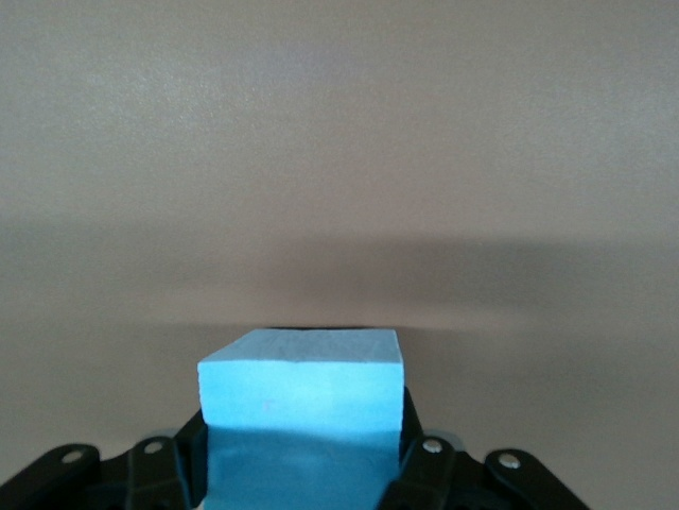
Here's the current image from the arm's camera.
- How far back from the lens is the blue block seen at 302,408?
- In this image, the depth of the blue block seen at 302,408 is roughly 0.121 m.
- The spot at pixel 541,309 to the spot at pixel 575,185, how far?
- The spot at pixel 541,309 and the spot at pixel 575,185 sit about 0.055 m from each other.
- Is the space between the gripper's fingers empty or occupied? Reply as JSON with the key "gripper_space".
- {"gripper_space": "occupied"}
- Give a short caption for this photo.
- Blue block between black gripper fingers
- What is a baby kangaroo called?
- A joey
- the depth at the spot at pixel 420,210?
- The spot at pixel 420,210 appears at a camera distance of 0.174 m.
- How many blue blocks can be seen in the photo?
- Just one
